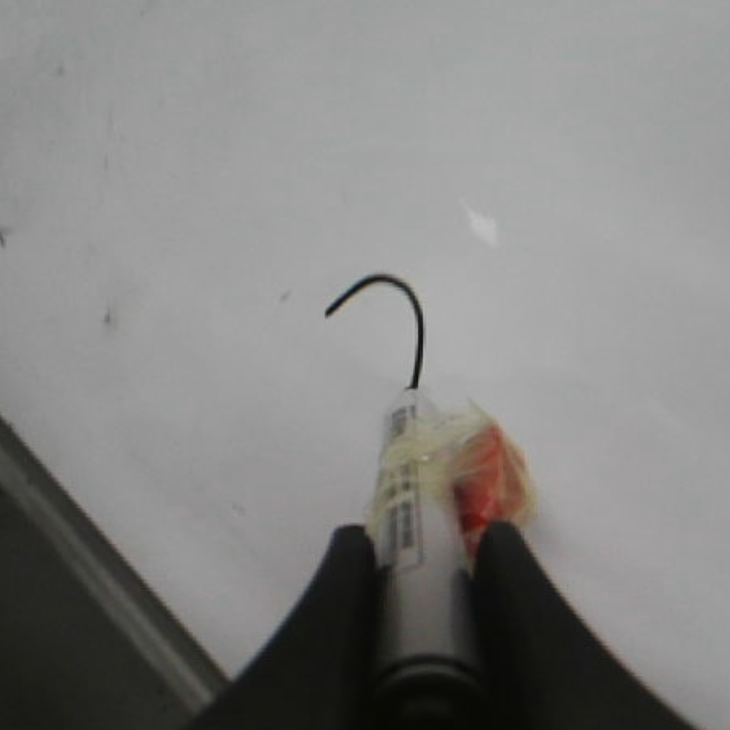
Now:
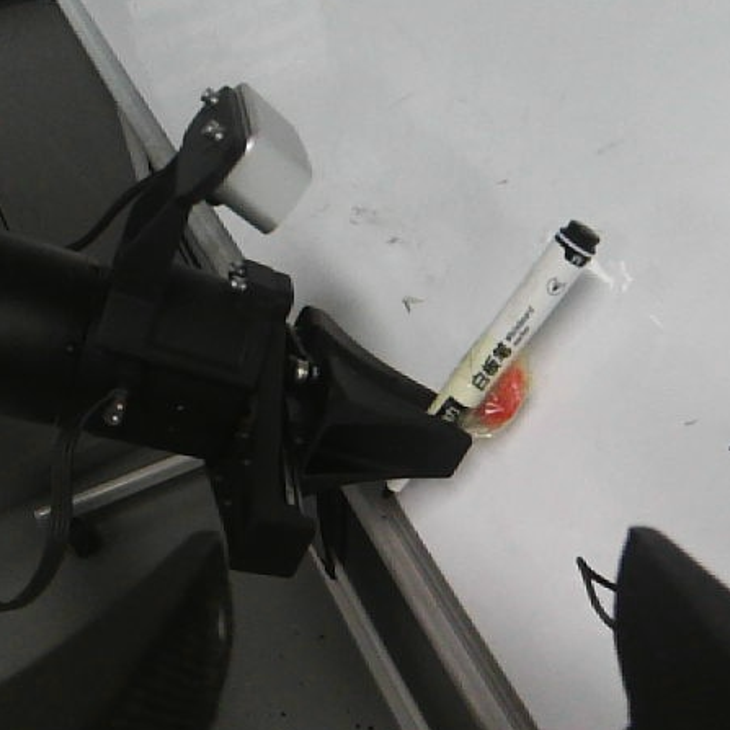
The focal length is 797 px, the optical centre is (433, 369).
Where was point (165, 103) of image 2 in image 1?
out of view
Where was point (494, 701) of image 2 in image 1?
[164, 651]
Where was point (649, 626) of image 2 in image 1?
on the gripper
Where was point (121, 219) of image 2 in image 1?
moved
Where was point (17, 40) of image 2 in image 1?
out of view
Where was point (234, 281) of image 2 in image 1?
moved
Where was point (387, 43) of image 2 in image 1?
out of view
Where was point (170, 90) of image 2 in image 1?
out of view
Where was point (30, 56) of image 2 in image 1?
out of view
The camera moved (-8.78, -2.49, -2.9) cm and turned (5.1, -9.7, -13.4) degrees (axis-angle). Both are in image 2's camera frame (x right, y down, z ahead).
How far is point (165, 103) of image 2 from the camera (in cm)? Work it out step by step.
Same point in image 1: out of view, so can't triangulate
Estimated depth ≈ 53.7 cm
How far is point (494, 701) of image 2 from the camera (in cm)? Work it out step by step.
Same point in image 1: (164, 651)
Lens distortion: small
With the camera's turn undone = (164, 651) rotated by (-5.1, 9.7, 13.4) degrees = (236, 663)
Shift in x = 236 - 494 = -258 px
Pixels from centre = 236 - 433 = -197 px
Depth = (focal length × move right - pixels from centre × move ahead) / shift = (797 × (-8.78) - (-197) × (-2.9)) / (-258) = (-6997.66 - 571.3) / (-258) = -7568.96 / (-258) = 29.3 cm
